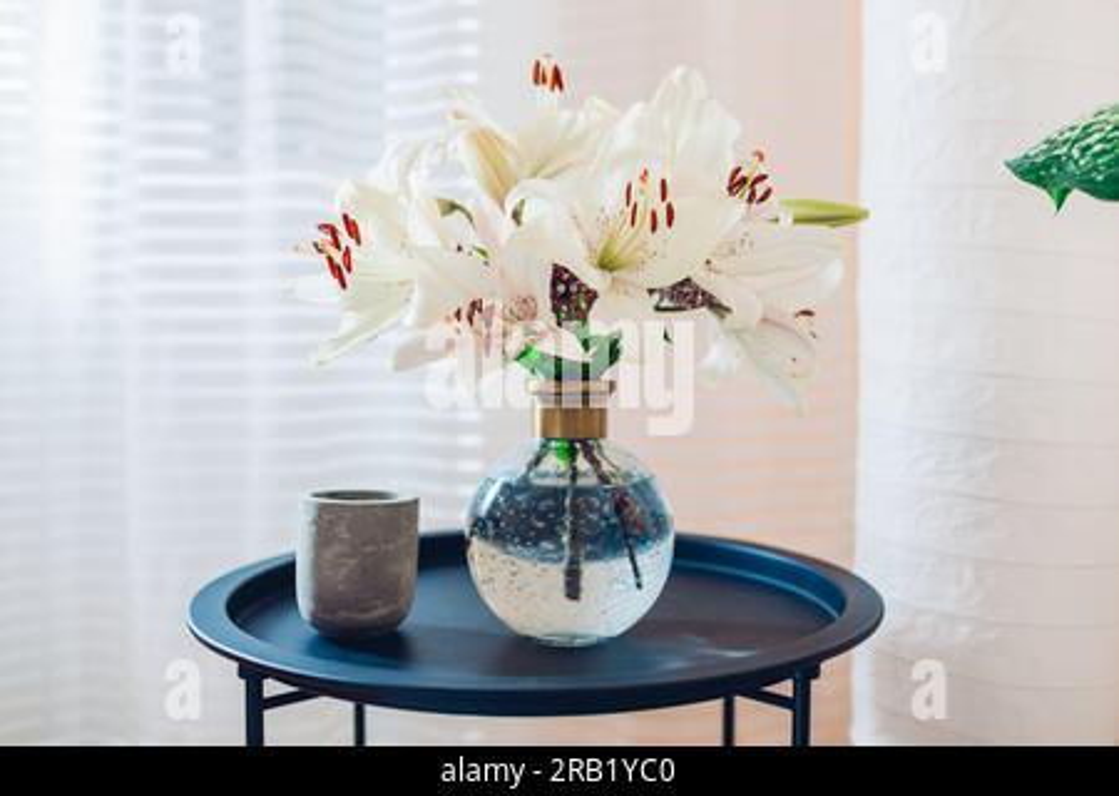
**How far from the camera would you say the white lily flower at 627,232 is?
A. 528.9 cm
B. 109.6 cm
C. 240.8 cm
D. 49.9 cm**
B.

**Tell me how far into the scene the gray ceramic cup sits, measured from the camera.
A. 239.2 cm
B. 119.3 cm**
B.

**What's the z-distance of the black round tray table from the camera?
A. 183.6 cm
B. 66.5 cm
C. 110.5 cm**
C.

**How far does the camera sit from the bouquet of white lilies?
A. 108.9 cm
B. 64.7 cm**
A.

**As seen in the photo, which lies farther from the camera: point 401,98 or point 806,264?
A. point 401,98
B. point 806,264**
A.

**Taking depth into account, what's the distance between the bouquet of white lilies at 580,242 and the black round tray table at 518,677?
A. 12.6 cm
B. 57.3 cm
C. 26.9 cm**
C.

